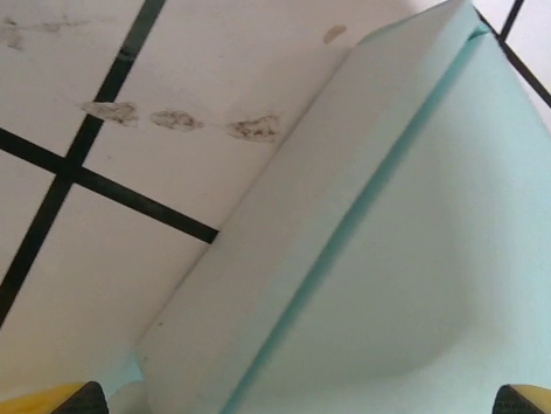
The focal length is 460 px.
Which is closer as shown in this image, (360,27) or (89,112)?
(89,112)

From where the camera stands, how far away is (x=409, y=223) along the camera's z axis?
94mm

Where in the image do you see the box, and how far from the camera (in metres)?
(446, 246), 0.100 metres

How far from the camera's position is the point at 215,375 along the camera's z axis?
7.9 cm

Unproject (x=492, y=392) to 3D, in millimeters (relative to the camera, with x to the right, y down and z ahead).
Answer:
(57, 49, 117)

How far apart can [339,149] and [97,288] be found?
6.4 cm

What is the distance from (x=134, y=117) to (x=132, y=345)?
0.179 feet

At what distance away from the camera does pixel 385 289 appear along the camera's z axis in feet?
0.31

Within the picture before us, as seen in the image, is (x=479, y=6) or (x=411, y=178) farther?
(x=479, y=6)

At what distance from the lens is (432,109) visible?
0.09 metres

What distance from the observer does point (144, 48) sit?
106 millimetres

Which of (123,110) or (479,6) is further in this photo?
(479,6)

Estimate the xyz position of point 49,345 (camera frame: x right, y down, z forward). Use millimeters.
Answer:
(-51, 31, 104)

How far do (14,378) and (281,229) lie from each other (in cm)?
6.9

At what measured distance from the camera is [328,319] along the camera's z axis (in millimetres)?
89

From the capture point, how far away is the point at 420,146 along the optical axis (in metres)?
0.09

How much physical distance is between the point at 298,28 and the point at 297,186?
1.89 inches

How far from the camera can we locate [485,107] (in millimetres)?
98
